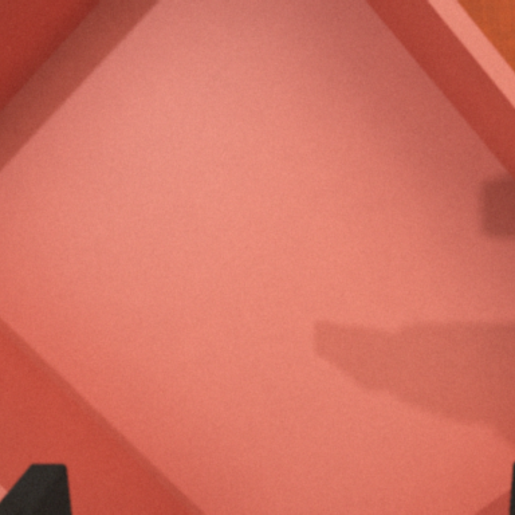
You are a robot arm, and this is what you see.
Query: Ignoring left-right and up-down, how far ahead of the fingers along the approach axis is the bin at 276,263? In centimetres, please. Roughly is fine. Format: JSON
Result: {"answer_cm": 15}
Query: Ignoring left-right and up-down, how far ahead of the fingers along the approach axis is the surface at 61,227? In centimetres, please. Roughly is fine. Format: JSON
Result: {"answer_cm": 15}
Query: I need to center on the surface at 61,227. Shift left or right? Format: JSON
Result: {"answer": "left"}
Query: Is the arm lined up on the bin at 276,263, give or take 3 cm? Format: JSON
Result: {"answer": true}
